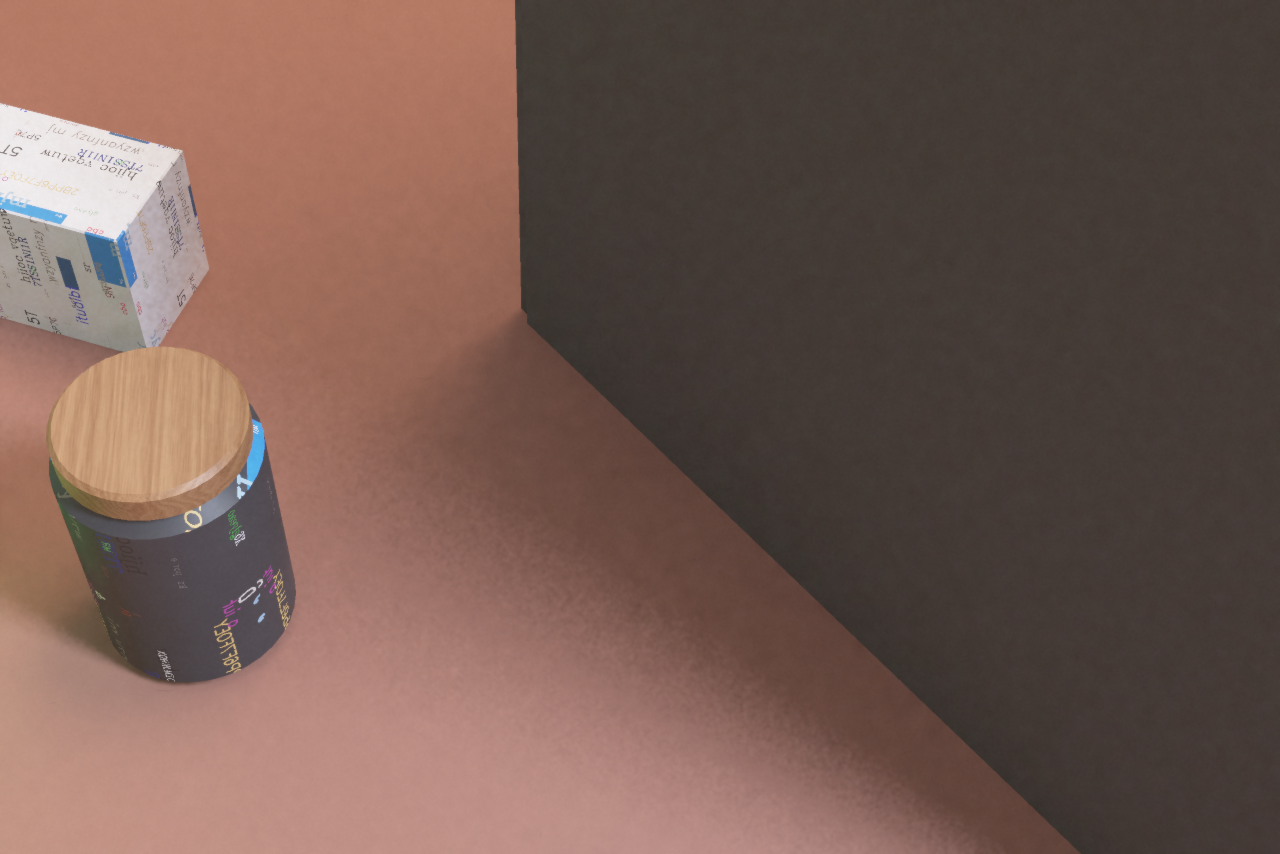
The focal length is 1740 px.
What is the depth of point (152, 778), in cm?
67.0
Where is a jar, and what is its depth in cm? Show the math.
Position in the image: (173, 512)
Edges: (76, 551), (272, 476)
Size in pixels = √((272 - 76)² + (551 - 476)²) = 210 px
Physical size ≈ 7.5 cm
Distance from the camera = focal length × physical size / size in pixels = 1740 × 7.5 / 210 = 62.1 cm
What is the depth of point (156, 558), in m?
0.621
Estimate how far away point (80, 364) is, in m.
0.796
